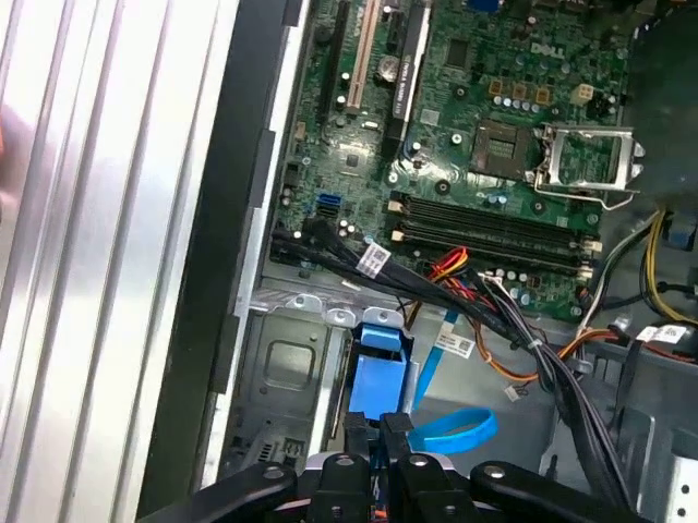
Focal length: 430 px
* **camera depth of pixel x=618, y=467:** 23cm
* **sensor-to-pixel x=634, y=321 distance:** 34cm
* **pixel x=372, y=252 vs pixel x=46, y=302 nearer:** Pixel x=372, y=252
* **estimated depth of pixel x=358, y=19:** 33cm
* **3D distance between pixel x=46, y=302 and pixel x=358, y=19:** 33cm
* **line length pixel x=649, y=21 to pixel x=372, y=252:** 29cm
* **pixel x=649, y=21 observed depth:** 33cm
